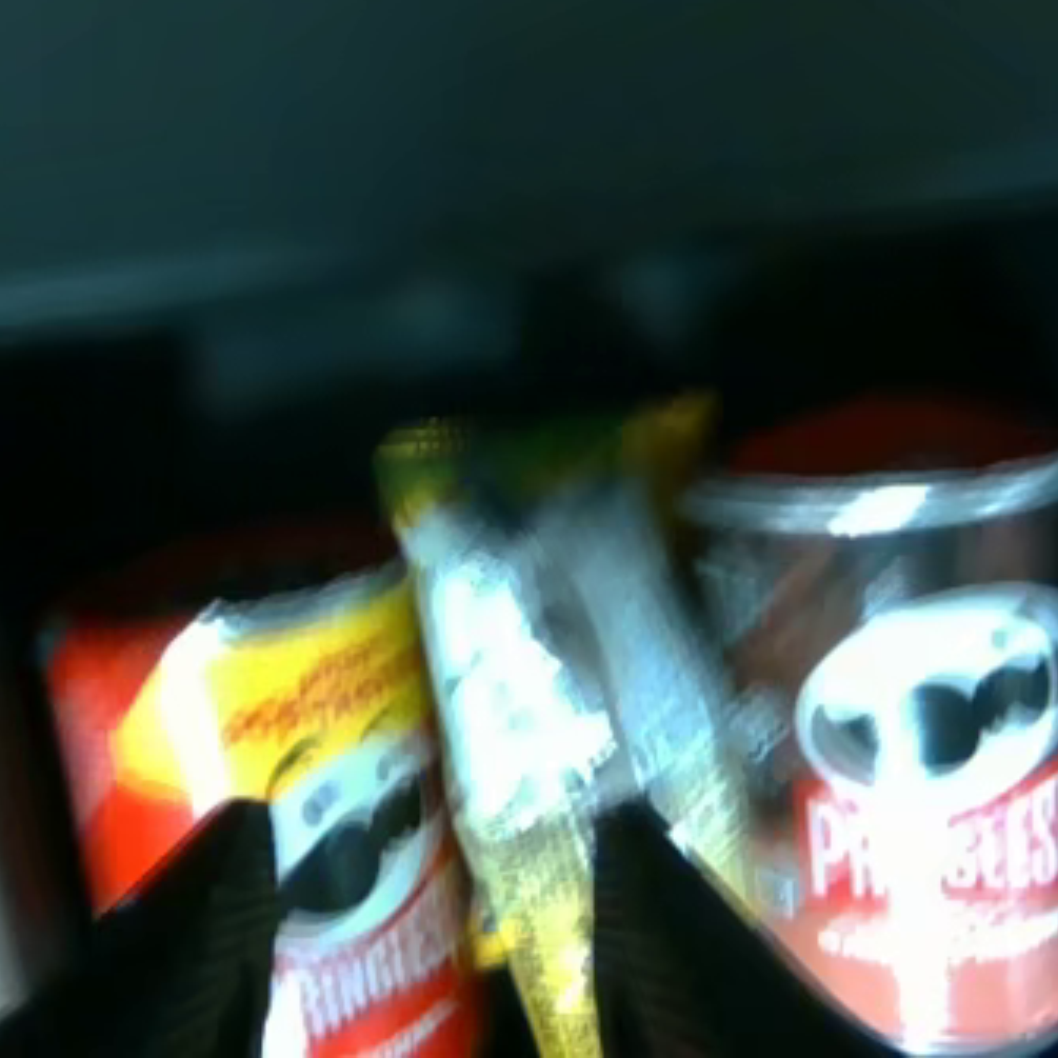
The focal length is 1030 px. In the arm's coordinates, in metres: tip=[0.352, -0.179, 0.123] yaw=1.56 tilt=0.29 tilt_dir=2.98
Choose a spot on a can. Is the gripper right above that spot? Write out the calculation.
Can: at (907, 551)
Spot straight below the gripper: (402, 617)
Gap right in the picture ≈ 0.078 m
Gap up in the picture ≈ 0.014 m
Picture right, in the arm's axes = (cos(yaw), sin(yaw)) = (cos(1.56), sin(1.56)) = (0.011, 1.000)
Picture up, in the arm's axes = (-sin(yaw), cos(yaw)) = (-1.000, 0.011)
Move = gap right × picture right + gap up × picture up = 0.078 × (0.011, 1.000) + 0.014 × (-1.000, 0.011) = (-0.013, 0.078) m
New position = tip + move = (0.352, -0.179) + (-0.013, 0.078) = (0.339, -0.101) m
Distance to move = √((-0.013)² + 0.078²) = 0.079 m
Lined up (within 0.02 m)? 0.079 ≥ 0.02, so no
